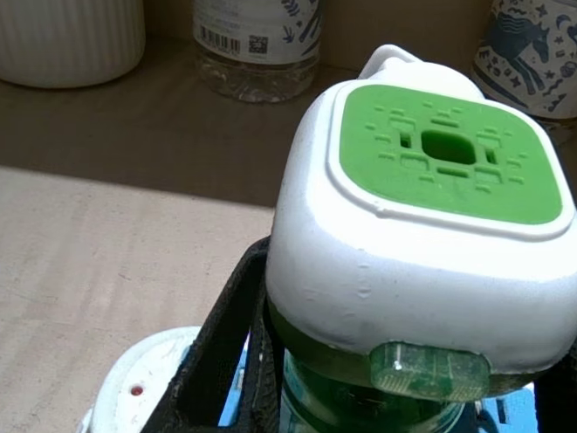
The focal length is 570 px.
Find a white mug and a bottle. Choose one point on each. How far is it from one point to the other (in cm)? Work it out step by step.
White mug: pixel (48, 21), depth ≈ 25.6 cm
Bottle: pixel (257, 3), depth ≈ 25.9 cm
Offset across the image ≈ 9.6 cm
Depth offset = 25.9 - 25.6 = 0.3 cm
Straight-line distance = sqrt(offset across the image^2 + depth offset^2) = sqrt(9.6^2 + 0.3^2) = 9.6 cm
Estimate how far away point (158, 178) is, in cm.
24.8
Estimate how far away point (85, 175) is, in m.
0.24
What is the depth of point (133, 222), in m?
0.23
